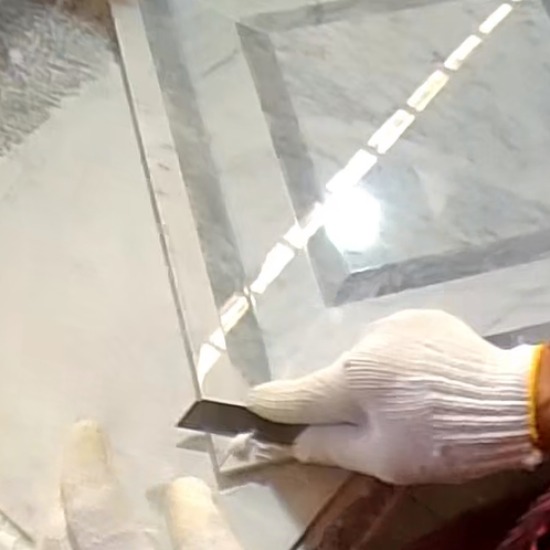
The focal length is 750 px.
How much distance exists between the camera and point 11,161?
0.526 meters

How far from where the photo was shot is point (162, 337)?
17.22 inches

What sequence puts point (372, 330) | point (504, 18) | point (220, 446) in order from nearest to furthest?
point (372, 330) → point (220, 446) → point (504, 18)

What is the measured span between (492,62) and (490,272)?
0.532 feet

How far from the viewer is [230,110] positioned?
51.3cm

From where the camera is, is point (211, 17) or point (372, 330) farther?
point (211, 17)

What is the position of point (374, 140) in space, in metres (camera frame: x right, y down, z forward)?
(0.066, -0.085, 0.505)

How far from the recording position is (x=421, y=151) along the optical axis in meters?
0.493

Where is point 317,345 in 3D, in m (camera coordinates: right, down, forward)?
(0.025, 0.041, 0.427)

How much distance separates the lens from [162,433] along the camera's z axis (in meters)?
0.408

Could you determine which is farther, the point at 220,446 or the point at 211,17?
the point at 211,17

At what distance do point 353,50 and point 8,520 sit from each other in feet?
1.247

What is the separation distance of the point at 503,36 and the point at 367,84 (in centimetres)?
10.0

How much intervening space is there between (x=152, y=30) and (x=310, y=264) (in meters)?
0.227

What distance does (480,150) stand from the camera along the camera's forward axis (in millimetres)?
492

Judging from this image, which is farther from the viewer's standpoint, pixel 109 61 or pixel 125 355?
pixel 109 61

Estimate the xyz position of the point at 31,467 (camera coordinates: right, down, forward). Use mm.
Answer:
(-131, 105, 402)

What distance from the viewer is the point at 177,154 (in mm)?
502

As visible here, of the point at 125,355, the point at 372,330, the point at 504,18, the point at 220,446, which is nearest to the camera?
the point at 372,330

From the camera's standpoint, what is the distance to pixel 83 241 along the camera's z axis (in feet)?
1.569

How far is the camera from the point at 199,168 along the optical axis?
0.494m

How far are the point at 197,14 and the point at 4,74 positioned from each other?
14.3cm

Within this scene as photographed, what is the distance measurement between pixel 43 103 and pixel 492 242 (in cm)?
32.3
